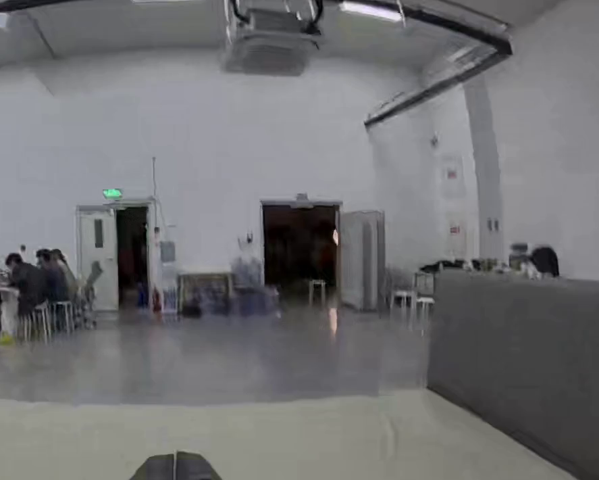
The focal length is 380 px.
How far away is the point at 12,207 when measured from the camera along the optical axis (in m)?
5.77

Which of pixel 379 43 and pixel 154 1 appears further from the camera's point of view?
pixel 379 43

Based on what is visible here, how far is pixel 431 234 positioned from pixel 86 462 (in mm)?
8388

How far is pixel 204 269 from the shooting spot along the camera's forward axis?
691.4cm

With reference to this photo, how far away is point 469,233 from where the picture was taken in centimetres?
757.2

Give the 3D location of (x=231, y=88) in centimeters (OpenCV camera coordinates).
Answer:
(-116.8, -301.0, 723.7)

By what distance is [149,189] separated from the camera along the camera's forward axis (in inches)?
262.24

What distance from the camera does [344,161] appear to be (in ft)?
25.86

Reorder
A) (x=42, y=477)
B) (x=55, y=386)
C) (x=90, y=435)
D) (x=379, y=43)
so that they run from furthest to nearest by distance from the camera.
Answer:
1. (x=379, y=43)
2. (x=55, y=386)
3. (x=90, y=435)
4. (x=42, y=477)

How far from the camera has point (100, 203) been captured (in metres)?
6.35

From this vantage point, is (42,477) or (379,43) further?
(379,43)

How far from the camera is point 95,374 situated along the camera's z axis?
2.94 m

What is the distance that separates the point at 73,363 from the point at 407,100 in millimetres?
6550

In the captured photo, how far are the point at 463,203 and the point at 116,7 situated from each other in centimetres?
735.1

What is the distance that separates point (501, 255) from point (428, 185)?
2173 mm

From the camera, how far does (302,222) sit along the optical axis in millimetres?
7822

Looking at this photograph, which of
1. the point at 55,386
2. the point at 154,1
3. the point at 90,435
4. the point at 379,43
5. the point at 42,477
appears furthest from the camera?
the point at 379,43

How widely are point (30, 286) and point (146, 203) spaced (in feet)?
10.24

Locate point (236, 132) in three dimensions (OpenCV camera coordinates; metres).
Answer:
(-1.130, -2.068, 7.218)

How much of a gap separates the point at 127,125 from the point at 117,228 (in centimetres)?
199.9

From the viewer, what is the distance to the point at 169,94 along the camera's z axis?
6.84 m

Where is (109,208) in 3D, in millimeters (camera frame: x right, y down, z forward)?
(-3434, -647, 6459)
